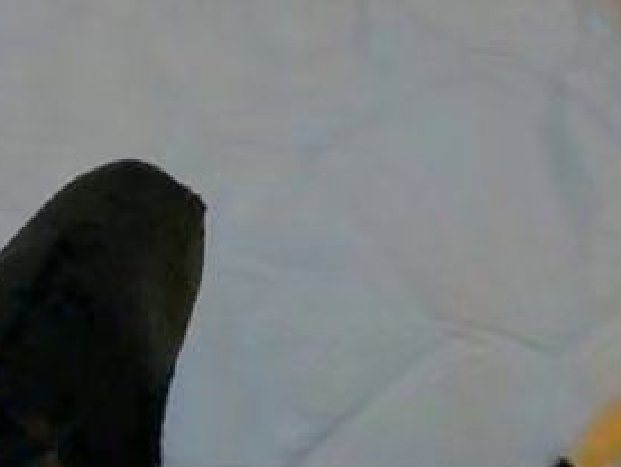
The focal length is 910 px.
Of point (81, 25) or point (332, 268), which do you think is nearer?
point (332, 268)

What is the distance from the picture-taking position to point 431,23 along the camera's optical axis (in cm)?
40.1

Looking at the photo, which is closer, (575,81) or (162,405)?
(162,405)

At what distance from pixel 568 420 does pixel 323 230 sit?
0.110m

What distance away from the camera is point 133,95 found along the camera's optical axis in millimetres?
396

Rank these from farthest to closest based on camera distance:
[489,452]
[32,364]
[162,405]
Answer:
[489,452], [162,405], [32,364]

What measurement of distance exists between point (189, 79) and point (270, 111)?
0.141ft

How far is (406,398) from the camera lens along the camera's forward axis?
0.296 metres

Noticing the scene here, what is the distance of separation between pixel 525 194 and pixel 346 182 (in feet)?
0.221

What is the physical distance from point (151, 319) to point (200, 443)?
0.739ft

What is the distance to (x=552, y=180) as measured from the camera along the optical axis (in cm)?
33.4

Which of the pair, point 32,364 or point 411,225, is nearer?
point 32,364

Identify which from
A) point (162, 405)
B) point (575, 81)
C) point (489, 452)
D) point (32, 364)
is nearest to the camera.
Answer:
point (32, 364)

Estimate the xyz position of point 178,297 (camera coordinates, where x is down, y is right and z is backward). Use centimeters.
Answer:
(0.6, -1.3, -9.7)

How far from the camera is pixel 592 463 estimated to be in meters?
0.261

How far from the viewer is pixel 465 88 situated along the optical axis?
0.371 metres

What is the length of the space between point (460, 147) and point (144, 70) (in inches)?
5.73

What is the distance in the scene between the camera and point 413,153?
1.156 ft

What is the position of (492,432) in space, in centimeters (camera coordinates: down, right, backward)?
(6.0, 5.6, -28.5)

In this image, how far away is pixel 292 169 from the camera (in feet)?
1.170

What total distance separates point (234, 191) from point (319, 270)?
0.051 metres

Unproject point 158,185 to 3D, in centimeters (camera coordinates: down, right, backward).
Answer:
(-0.5, -1.6, -10.1)

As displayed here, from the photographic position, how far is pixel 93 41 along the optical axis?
42.4 centimetres
